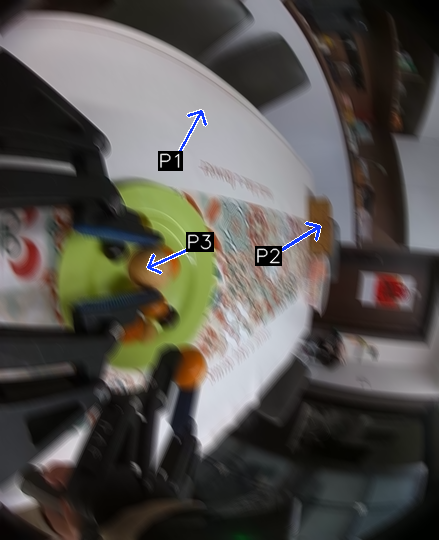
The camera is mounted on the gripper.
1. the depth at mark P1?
288mm
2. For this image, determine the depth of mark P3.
111mm
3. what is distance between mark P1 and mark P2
726mm
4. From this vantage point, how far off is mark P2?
810mm
